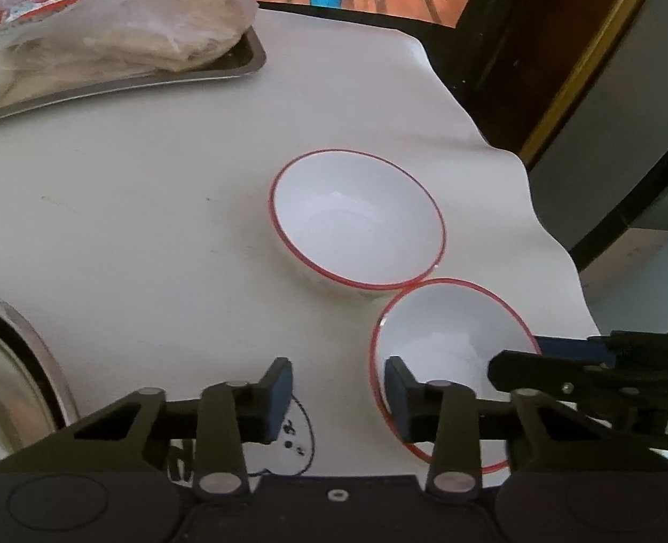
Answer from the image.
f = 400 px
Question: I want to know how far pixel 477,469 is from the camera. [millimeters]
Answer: 62

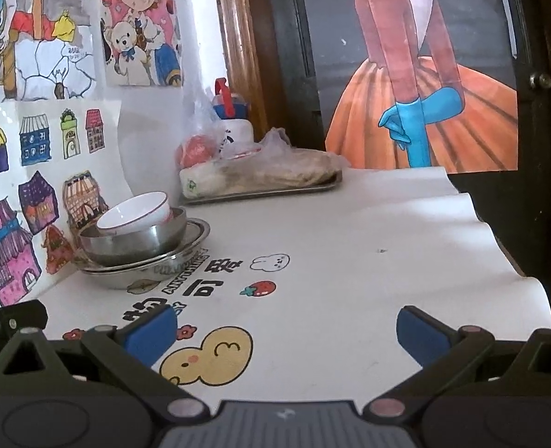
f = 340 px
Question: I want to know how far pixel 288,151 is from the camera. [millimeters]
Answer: 607

